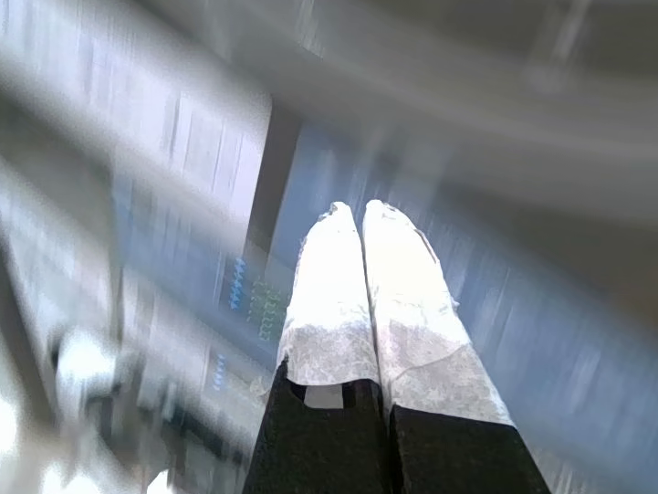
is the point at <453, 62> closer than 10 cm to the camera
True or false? False.
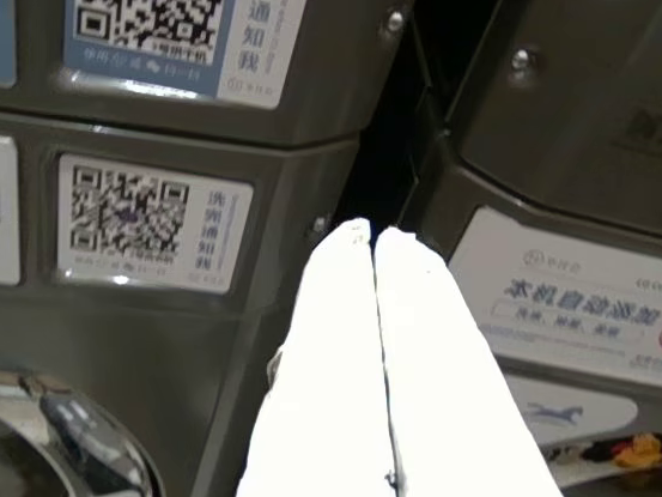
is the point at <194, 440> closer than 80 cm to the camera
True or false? True.
